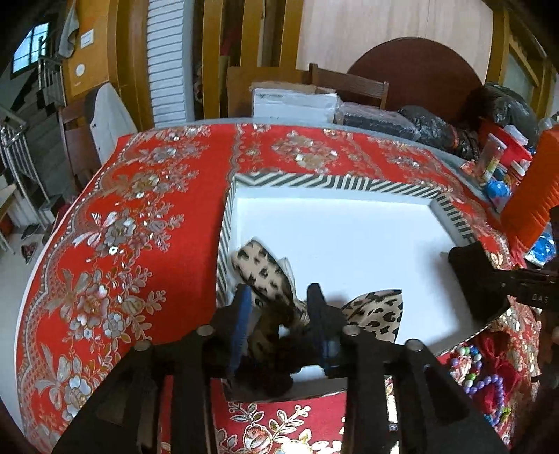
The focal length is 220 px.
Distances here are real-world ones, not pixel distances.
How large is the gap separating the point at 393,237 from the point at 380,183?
0.079m

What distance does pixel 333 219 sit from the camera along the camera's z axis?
0.257 meters

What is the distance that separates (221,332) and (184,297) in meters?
0.118

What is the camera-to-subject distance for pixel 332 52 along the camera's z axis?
78.1cm

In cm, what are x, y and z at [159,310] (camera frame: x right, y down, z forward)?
(-10.8, 6.8, 16.2)

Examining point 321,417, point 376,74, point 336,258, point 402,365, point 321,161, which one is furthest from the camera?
point 376,74

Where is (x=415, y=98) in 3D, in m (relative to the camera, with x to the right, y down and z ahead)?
(0.772, -0.778, 0.859)

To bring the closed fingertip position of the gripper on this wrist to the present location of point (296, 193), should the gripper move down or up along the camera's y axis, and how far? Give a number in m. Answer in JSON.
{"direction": "up", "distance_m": 0.087}

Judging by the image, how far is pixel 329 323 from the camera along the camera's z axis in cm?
8.1

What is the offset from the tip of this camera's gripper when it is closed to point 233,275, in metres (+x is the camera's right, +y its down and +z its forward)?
(-0.038, -0.001, 0.046)

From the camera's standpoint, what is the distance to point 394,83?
82.4 centimetres

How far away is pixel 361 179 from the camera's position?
0.264 meters

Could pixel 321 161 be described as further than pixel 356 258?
Yes

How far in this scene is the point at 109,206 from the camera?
9.69 inches

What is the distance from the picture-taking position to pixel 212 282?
7.47 inches

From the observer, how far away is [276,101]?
0.551 metres

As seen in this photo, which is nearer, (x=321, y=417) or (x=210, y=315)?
(x=321, y=417)

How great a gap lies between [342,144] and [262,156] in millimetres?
200

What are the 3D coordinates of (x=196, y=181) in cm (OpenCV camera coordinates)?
(-12.3, -7.9, 29.6)

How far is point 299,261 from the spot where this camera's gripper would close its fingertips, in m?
0.082

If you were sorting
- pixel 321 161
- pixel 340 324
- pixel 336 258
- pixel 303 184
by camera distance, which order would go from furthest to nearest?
pixel 321 161 → pixel 303 184 → pixel 336 258 → pixel 340 324

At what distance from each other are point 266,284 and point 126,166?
0.375m

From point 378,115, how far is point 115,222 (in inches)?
32.32

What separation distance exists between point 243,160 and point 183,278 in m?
0.230

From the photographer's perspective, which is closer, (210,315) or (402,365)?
(402,365)

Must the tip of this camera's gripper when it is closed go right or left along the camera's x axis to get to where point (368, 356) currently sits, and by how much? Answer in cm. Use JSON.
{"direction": "right", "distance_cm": 3.0}

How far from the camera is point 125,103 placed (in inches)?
26.69
